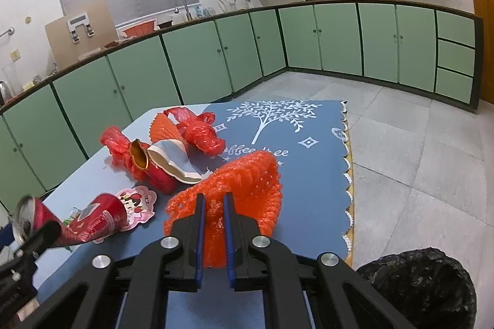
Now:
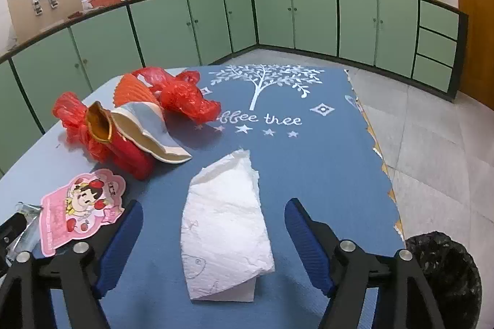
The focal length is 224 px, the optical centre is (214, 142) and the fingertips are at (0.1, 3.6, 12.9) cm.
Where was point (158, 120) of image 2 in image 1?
[182, 153]
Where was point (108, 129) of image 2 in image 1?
[145, 160]
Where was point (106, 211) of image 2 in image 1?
[142, 213]
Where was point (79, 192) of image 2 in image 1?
[123, 201]
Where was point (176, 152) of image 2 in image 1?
[192, 176]
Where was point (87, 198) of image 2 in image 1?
[129, 205]
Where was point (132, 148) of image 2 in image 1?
[162, 173]
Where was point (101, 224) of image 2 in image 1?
[138, 222]
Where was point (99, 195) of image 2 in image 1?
[138, 203]
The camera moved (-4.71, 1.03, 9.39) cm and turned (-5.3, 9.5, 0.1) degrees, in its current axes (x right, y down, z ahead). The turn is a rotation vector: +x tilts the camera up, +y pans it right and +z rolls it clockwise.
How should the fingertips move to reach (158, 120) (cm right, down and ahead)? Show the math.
Match in image 1: (182, 153)
Lens distortion: small
Without the rotation = (182, 153) rotated by (5.3, -9.5, -0.1) degrees = (143, 132)
Shift in x = 143 − 158 = -15 px
Pixels from centre = 143 − 214 = -71 px
Depth = (focal length × move right − pixels from centre × move ahead) / shift = (224 × (-4.71) − (-71) × 9.39) / (-15) = (-1055.04 − (-666.69)) / (-15) = -388.35 / (-15) = 25.9 cm
Right of the camera ≈ -6.6 cm
Down from the camera ≈ -2.7 cm
From the fingertips = (right, down, depth) − fingertips = (-6.6, -2.7, 25.9) − (0.1, 3.6, 12.9) = (-6.7, -6.3, 13.0) cm
Between the fingers? no
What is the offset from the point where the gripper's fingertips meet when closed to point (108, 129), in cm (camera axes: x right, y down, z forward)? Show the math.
Match in image 1: (145, 160)
Lens distortion: too large to triangulate
Estimated depth ≈ 17.8 cm
Right of the camera ≈ -9.2 cm
Down from the camera ≈ -1.2 cm
From the fingertips = (right, down, depth) − fingertips = (-9.2, -1.2, 17.8) − (0.1, 3.6, 12.9) = (-9.3, -4.8, 4.9) cm
Between the fingers? no
